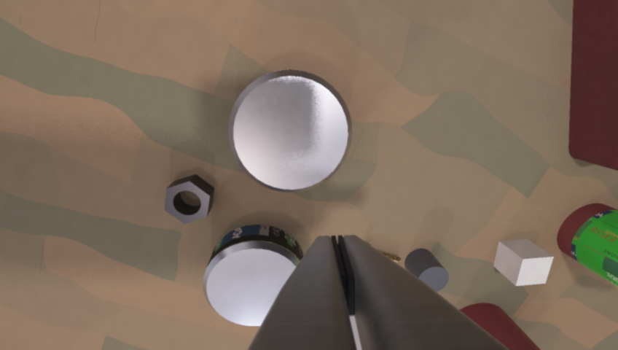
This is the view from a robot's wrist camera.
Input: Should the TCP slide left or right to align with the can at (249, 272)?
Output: left
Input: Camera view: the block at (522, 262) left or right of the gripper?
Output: right
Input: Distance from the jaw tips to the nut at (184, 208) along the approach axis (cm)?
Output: 10.2 centimeters
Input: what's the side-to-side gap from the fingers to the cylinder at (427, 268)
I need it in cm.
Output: right 9.0 centimeters
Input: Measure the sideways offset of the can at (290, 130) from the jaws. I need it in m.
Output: left 0.025 meters
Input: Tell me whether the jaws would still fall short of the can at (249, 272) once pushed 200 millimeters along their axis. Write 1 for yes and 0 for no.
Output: 0
